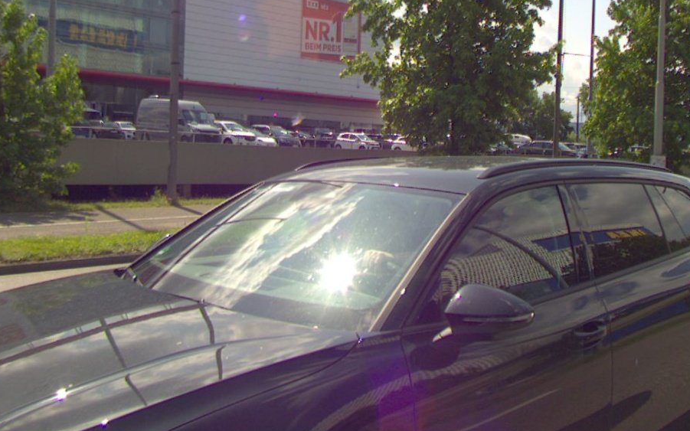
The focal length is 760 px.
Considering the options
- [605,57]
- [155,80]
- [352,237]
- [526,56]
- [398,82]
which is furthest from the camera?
[155,80]

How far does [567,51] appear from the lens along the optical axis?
1102 inches

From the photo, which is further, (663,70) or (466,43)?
(663,70)

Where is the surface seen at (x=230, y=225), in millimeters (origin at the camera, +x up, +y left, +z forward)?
(-45, 539, 3544)

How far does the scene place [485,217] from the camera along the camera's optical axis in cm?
324

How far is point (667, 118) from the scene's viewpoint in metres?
34.4

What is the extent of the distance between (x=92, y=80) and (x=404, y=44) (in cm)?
5853

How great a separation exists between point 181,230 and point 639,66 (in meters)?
35.8

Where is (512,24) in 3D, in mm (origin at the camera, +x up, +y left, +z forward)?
(5289, -4801, 21922)

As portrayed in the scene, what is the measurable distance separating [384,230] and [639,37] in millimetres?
34944

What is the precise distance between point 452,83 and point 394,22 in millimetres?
3384

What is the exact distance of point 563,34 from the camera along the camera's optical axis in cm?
2783

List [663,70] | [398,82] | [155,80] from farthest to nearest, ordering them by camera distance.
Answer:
[155,80] → [663,70] → [398,82]

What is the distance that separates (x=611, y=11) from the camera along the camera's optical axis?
121 ft

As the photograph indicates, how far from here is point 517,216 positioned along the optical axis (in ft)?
10.5

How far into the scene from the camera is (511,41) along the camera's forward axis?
2213 cm

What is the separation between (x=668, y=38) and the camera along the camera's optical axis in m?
32.8

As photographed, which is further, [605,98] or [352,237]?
[605,98]

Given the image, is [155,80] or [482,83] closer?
[482,83]

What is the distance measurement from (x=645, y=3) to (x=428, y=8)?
1458 centimetres

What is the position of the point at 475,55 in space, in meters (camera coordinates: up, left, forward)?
(4.98, -4.20, 24.63)

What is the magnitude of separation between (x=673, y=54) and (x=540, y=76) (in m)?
13.1

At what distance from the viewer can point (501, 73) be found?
2304cm
